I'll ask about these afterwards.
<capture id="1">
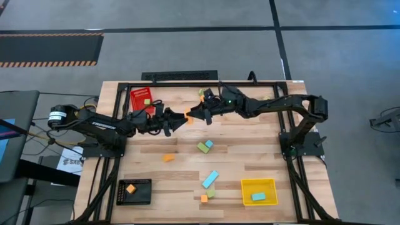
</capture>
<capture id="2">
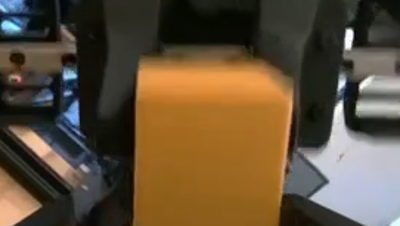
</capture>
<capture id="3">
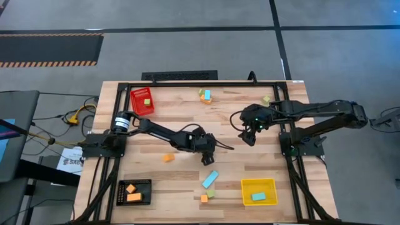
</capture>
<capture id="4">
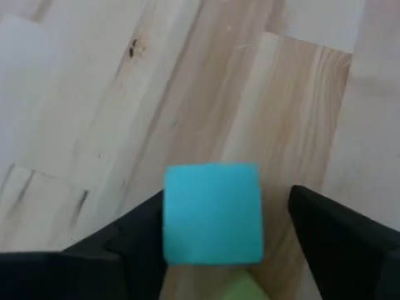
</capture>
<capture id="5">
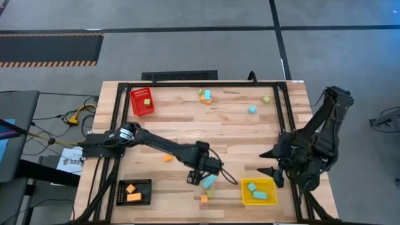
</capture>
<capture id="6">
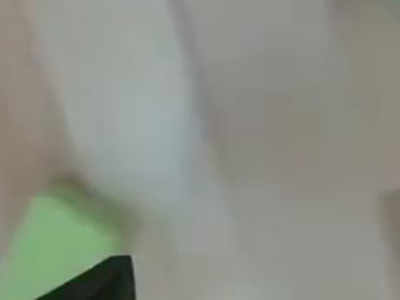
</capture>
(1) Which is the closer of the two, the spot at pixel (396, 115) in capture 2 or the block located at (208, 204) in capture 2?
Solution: the block located at (208, 204) in capture 2
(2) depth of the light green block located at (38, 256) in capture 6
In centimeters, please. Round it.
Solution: 18 cm
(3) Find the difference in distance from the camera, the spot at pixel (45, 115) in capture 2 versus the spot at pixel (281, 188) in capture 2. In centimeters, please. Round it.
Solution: 10 cm
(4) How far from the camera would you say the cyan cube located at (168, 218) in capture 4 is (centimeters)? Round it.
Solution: 8 cm
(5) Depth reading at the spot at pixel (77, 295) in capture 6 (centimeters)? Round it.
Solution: 9 cm
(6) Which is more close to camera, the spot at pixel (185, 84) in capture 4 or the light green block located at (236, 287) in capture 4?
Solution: the light green block located at (236, 287) in capture 4
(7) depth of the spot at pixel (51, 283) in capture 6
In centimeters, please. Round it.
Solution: 19 cm
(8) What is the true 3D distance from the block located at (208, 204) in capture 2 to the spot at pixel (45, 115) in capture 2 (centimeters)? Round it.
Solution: 12 cm
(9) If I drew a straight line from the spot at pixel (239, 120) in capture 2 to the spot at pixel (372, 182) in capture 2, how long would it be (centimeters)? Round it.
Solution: 461 cm
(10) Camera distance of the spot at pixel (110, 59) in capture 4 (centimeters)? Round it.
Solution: 13 cm
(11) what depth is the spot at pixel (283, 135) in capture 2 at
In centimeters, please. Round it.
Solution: 9 cm
